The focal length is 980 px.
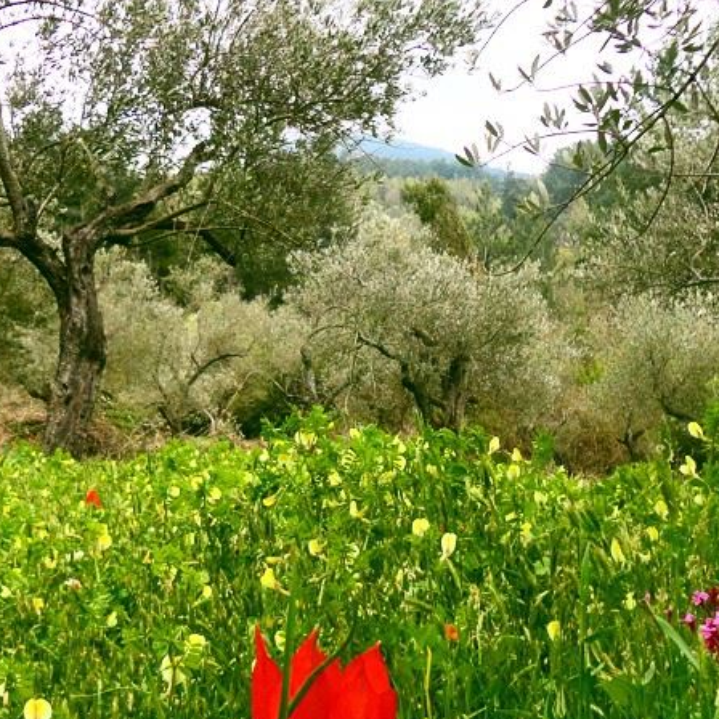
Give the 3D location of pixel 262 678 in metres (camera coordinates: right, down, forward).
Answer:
(-0.11, 0.35, 1.08)

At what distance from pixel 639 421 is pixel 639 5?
26.1m

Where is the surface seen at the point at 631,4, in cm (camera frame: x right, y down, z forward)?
(112, -146, 410)

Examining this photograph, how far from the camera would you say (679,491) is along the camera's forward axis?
2.94 meters

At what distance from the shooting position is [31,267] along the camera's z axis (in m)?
23.9

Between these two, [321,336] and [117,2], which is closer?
[117,2]

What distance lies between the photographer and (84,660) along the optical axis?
2811 mm

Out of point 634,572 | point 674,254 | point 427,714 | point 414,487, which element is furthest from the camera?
point 674,254

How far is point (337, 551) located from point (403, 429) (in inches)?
1004

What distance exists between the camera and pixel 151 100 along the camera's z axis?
15.9 metres

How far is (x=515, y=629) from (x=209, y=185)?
14046 mm

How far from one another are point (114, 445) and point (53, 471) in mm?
18206

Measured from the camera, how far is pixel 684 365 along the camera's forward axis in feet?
89.4

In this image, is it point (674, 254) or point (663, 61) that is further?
point (674, 254)

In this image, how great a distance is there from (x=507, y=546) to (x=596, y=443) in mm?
29831

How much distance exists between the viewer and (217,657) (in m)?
2.75

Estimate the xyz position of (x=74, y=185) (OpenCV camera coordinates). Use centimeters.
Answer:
(-507, -309, 1747)

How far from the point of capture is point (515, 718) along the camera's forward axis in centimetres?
226

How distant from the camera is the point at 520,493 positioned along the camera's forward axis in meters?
3.75

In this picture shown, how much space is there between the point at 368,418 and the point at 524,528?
983 inches

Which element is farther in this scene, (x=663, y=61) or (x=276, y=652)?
(x=663, y=61)

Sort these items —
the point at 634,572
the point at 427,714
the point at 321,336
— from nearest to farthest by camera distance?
the point at 427,714
the point at 634,572
the point at 321,336

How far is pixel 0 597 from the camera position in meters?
3.51
